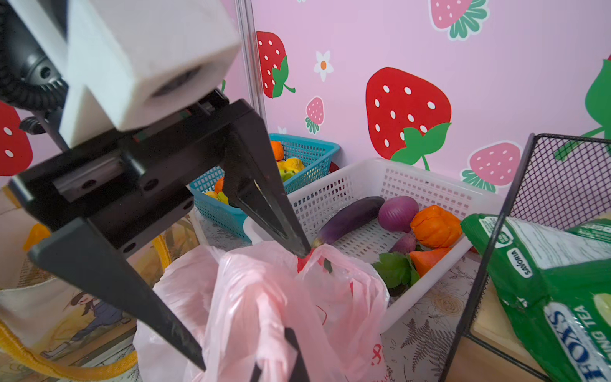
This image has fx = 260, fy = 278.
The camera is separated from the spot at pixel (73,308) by 275 mm.
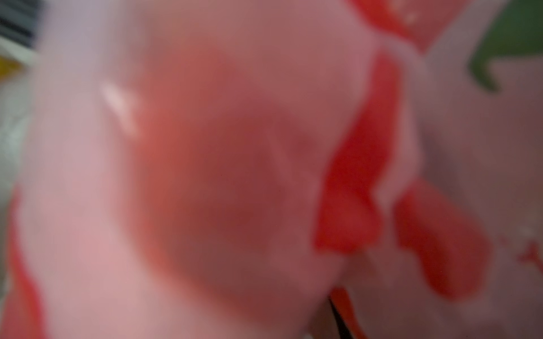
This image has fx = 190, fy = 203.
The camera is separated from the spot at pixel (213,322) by 131 mm.
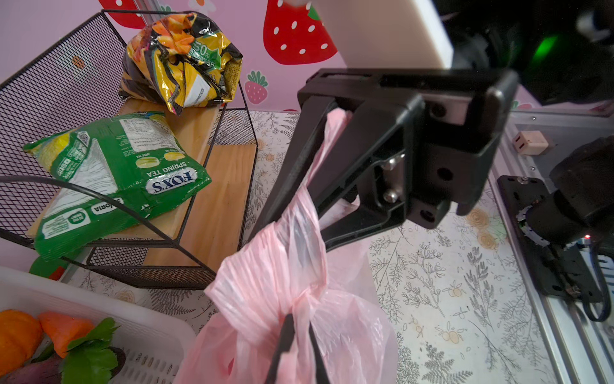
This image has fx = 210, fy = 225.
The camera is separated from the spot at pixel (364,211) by 120 mm.
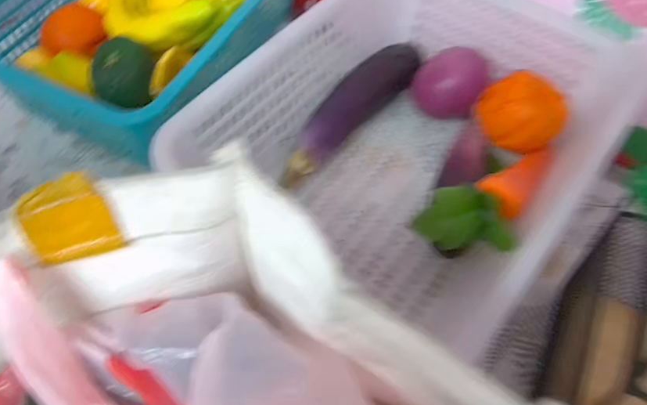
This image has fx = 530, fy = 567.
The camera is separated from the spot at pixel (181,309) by 229 mm.
